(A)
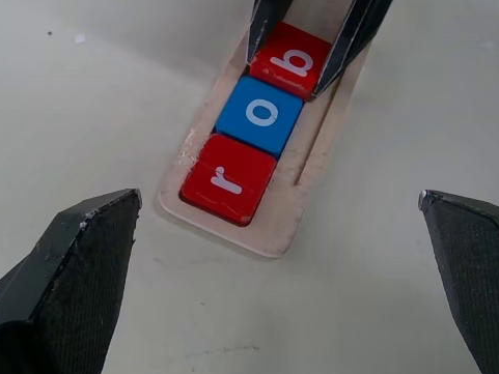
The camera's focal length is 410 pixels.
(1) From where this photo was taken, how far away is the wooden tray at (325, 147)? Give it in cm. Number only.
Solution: 18.3
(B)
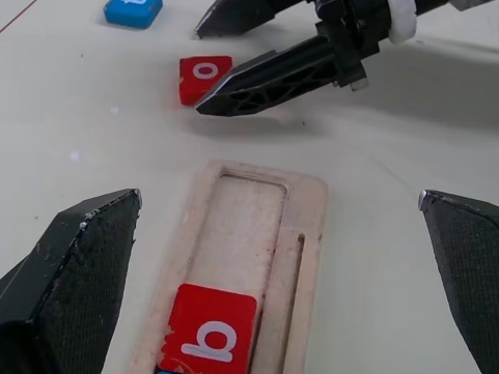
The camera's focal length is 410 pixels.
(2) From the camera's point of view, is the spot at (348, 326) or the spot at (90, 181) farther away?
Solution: spot at (90, 181)
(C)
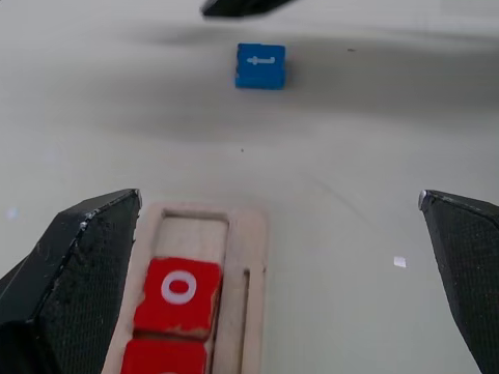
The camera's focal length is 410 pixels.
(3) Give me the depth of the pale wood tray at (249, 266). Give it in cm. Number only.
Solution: 18.3
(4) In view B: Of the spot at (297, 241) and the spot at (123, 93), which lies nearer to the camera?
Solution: spot at (297, 241)
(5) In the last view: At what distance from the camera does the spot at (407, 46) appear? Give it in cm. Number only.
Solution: 27.6
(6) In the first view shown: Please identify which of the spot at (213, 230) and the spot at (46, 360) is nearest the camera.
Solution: spot at (46, 360)
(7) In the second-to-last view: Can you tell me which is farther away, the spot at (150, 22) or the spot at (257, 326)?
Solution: spot at (150, 22)
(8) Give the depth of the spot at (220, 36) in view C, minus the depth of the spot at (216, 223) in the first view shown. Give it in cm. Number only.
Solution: 10.2
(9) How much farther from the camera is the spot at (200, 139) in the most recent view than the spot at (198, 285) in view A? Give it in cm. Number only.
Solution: 6.0
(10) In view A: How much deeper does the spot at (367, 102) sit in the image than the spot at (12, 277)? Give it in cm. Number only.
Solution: 13.1
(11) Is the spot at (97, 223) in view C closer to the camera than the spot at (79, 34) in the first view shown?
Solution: Yes.
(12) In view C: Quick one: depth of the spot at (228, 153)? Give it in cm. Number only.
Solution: 22.0
